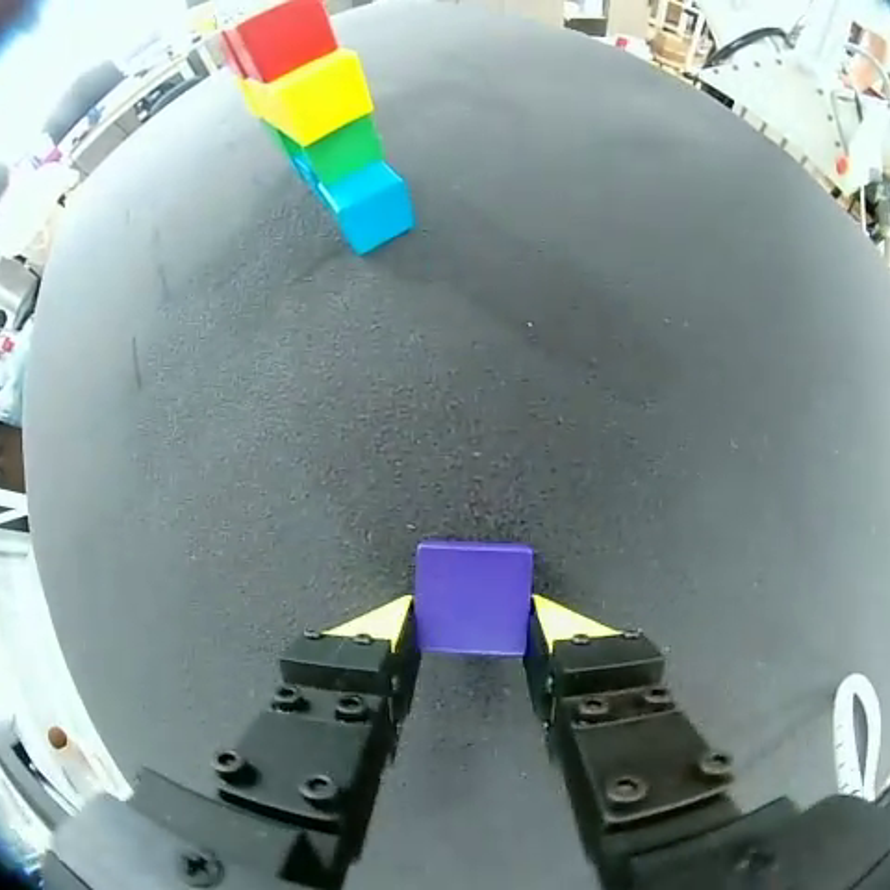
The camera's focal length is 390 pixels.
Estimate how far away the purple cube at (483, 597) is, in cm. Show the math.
True span ≈ 2.9 cm
Endpoints: (416, 595), (531, 600)
Span in pixels = sqrt((531 - 416)^2 + (600 - 595)^2) = 115 px
Depth = focal length * true span / span in pixels = 390 * 2.9 / 115 = 9.8 cm
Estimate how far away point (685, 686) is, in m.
0.111
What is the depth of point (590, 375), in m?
0.139
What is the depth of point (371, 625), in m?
0.088
